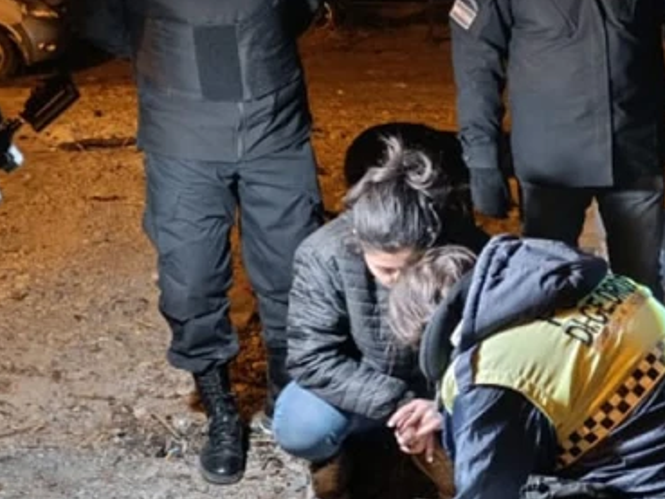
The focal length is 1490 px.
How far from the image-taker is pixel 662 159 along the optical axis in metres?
4.43

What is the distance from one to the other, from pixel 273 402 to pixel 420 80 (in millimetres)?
6932

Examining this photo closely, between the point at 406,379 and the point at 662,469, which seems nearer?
the point at 662,469

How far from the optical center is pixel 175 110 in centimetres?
441

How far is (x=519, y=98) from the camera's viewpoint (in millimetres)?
4380

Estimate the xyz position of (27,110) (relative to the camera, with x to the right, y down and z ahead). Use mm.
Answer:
(-704, -325, 3730)

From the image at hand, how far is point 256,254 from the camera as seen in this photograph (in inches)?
179

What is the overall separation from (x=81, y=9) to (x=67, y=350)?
153 centimetres

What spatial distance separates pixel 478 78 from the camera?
4.36 m

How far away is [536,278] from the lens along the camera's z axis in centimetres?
263

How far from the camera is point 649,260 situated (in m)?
4.55

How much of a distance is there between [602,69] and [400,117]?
5.40m

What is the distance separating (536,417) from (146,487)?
7.07 feet

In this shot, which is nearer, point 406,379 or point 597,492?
point 597,492

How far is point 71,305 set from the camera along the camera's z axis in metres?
5.95

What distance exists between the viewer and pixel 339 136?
918 centimetres

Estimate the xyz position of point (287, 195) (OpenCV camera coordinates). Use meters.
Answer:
(-0.12, -0.16, 4.45)

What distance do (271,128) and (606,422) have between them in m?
1.96

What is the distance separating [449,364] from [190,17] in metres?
1.81

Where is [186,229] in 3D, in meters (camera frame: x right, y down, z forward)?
(-0.41, -0.06, 4.50)
